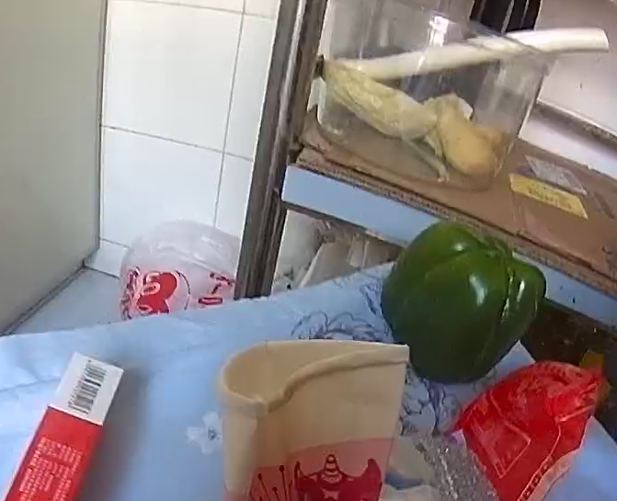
| camera depth of the point at (25, 420) | 22.3 cm |
| less depth (the point at (292, 128) vs the point at (616, 89)) | The point at (292, 128) |
| the point at (378, 55) camera distance | 54.3 cm |
| the point at (466, 336) z-depth | 29.7 cm |
| greater camera distance (the point at (519, 439), the point at (133, 144)) | The point at (133, 144) |
